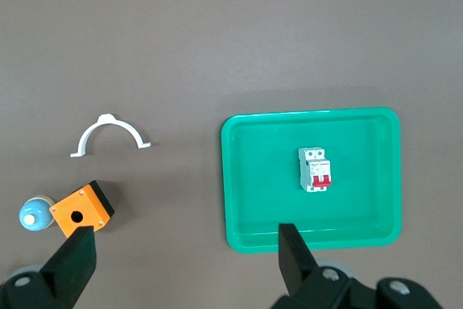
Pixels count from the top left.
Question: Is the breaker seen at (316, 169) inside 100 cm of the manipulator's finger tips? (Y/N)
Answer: Y

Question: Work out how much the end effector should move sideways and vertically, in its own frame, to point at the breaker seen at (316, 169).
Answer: right: 20.2 cm, then down: 7.4 cm

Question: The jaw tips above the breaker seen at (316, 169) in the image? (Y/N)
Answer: N

